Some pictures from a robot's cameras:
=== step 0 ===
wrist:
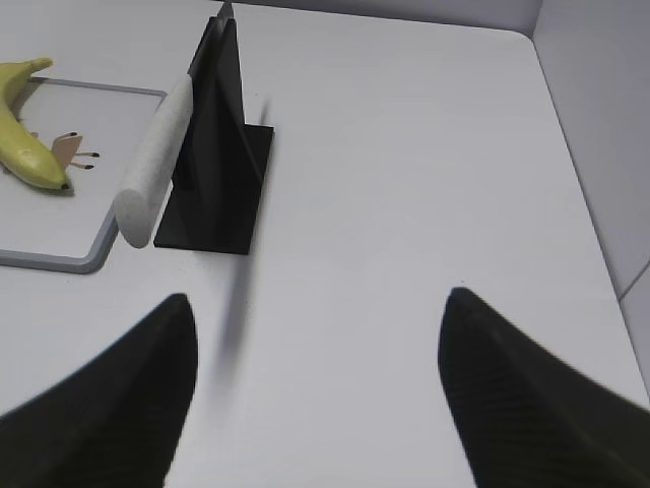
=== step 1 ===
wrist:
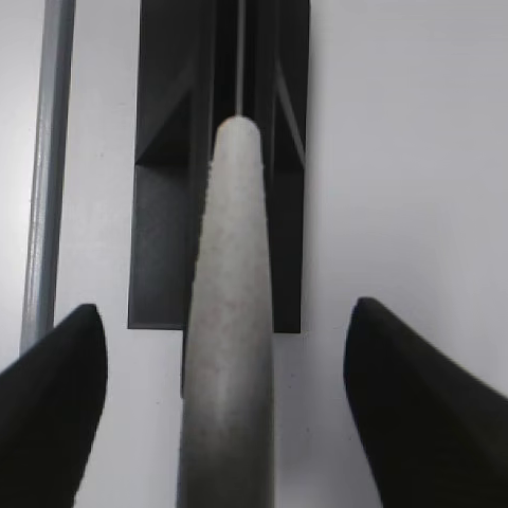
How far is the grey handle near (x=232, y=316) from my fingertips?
1.0 inches.
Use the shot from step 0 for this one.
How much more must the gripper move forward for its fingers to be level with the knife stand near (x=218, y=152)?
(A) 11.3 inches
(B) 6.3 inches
A
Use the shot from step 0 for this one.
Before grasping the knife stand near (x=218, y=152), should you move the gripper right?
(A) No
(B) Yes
A
